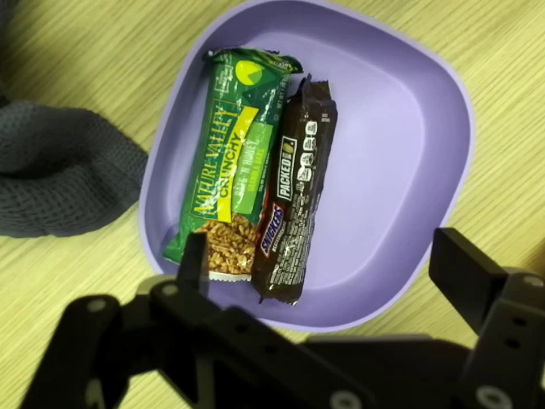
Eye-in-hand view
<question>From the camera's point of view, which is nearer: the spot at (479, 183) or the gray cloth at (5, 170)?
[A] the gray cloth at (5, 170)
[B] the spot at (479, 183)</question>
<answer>A</answer>
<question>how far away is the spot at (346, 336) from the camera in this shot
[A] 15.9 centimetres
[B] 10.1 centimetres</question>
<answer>B</answer>
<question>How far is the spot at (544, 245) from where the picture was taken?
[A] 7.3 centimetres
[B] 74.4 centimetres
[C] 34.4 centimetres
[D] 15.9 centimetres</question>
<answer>C</answer>
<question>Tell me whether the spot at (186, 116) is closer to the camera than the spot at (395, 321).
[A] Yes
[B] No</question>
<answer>A</answer>
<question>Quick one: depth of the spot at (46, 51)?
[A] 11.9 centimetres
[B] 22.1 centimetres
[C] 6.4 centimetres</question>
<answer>B</answer>
